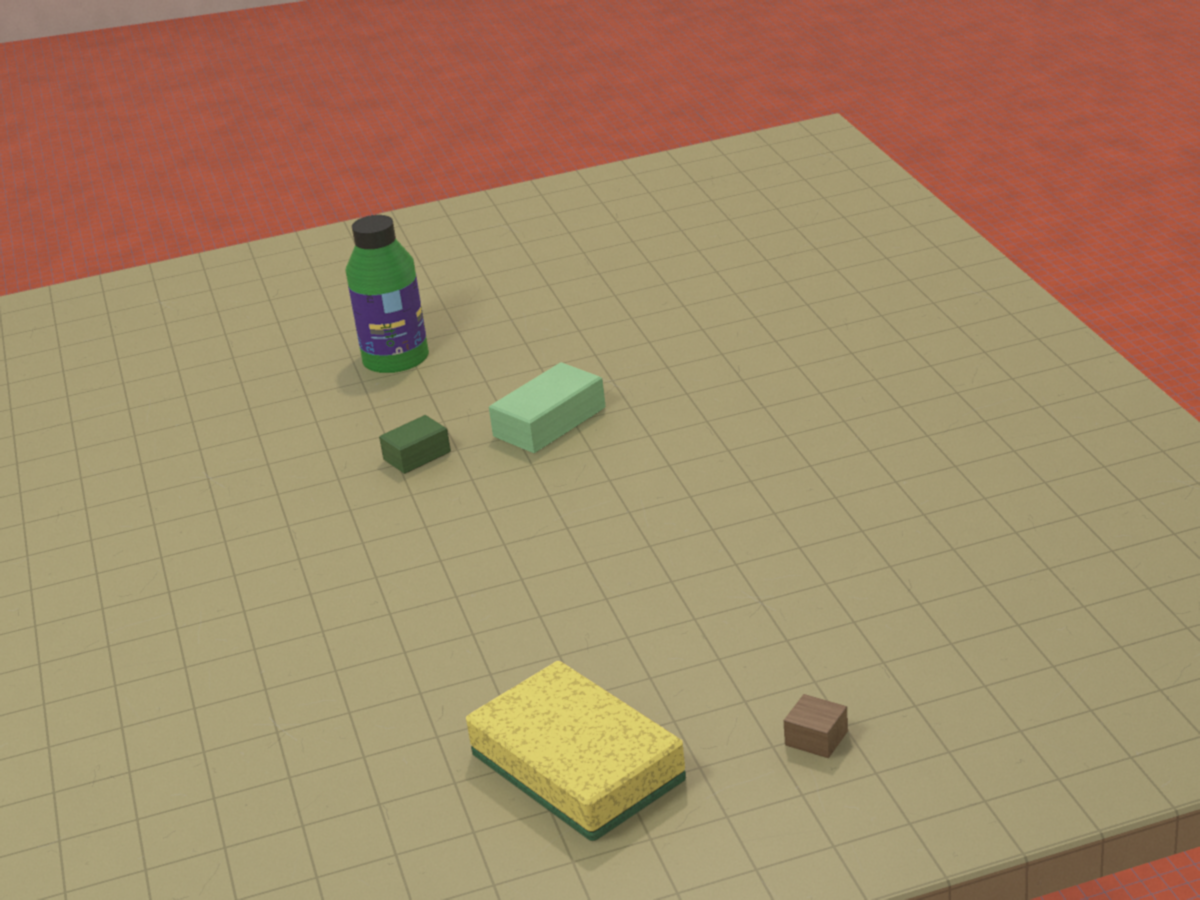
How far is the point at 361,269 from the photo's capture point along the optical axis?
1.419 meters

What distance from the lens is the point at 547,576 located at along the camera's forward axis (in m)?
1.218

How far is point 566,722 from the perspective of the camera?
105.5cm

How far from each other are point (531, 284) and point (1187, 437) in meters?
0.526

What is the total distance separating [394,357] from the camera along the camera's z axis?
145.0cm

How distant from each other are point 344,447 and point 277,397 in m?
0.097

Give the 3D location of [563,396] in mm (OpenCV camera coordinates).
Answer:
(-25, -36, 1350)

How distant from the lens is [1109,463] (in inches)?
49.69

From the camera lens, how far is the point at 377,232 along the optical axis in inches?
55.47

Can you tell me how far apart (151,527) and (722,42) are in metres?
2.724

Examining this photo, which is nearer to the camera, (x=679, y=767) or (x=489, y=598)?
(x=679, y=767)

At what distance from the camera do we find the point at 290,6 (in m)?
4.289

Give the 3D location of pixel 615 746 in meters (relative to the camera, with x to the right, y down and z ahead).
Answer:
(0.008, 0.154, 1.035)

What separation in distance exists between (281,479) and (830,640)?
0.414 m

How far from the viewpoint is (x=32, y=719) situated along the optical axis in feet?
3.767

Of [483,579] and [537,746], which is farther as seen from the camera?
[483,579]

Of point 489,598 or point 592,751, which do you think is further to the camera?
point 489,598
